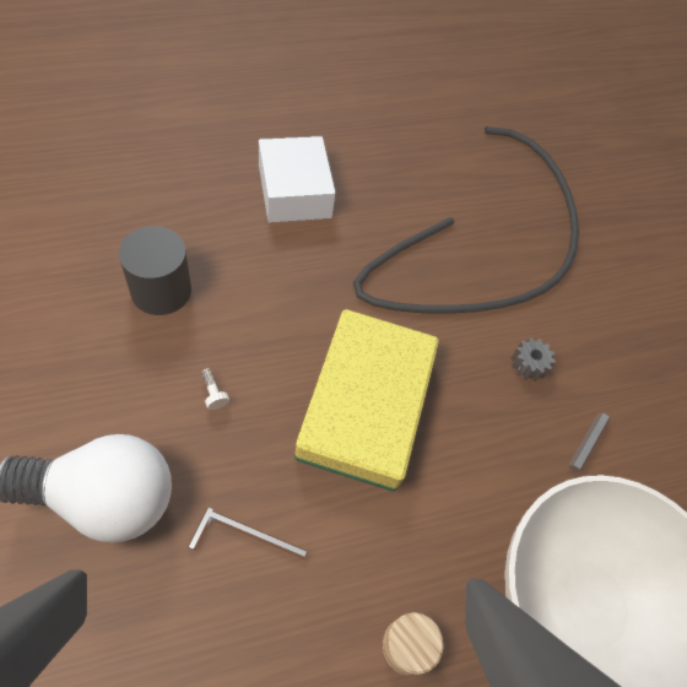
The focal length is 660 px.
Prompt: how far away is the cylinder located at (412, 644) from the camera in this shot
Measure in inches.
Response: 13.7 inches

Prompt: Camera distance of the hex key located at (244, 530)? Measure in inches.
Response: 15.0 inches

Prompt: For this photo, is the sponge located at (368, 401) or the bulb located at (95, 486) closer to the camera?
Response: the bulb

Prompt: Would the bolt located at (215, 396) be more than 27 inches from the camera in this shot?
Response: no

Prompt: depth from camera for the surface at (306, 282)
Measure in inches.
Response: 18.8 inches

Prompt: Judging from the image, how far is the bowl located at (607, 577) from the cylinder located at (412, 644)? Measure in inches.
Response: 5.1 inches

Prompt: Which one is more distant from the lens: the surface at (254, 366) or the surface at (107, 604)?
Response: the surface at (254, 366)

